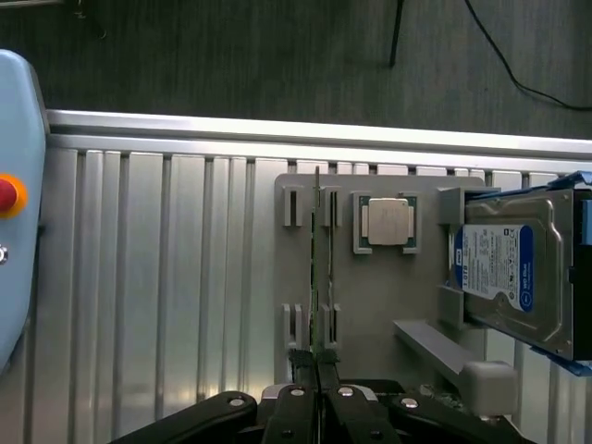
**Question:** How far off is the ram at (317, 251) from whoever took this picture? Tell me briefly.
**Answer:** I'd say 34.6 cm.

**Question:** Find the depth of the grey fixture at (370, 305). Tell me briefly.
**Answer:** The depth is 35.1 cm.

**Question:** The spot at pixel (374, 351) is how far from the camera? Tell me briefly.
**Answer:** Close to 35.1 cm.

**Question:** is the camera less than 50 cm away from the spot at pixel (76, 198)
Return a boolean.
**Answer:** true

